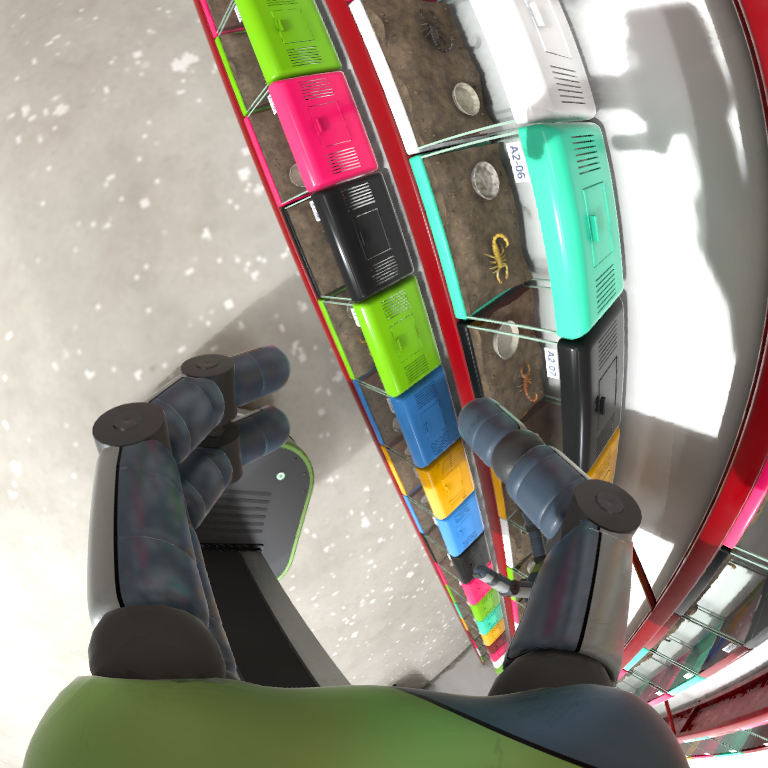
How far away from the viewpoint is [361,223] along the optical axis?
24.75 inches

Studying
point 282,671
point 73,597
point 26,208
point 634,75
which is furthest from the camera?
point 73,597

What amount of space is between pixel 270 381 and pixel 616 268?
0.429 meters

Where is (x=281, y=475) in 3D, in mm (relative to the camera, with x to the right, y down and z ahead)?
(-245, 219, 845)

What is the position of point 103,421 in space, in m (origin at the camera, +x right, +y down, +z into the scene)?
(-0.061, 0.008, 0.064)

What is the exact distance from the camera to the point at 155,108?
24.89 inches

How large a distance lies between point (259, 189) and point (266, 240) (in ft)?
0.484

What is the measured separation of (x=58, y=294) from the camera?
633mm

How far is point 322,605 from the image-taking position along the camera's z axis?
139.7 cm

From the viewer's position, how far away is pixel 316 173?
0.554 meters

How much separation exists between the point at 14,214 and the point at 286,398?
0.949m

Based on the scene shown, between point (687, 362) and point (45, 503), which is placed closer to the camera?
point (687, 362)

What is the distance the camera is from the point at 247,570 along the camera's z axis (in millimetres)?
739

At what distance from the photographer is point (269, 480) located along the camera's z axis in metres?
0.831

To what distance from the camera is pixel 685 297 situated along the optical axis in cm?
35.0

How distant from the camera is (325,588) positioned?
1381 millimetres

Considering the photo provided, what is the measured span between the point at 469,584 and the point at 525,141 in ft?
4.578

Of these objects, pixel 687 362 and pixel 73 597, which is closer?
pixel 687 362

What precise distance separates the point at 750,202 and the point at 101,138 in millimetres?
1217

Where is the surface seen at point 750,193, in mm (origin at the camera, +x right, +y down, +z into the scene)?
(387, -201, 214)

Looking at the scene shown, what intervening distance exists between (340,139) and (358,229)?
0.174 m

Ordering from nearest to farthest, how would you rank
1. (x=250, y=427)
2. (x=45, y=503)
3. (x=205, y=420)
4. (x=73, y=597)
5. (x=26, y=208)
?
1. (x=205, y=420)
2. (x=250, y=427)
3. (x=26, y=208)
4. (x=45, y=503)
5. (x=73, y=597)

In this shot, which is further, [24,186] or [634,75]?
[24,186]
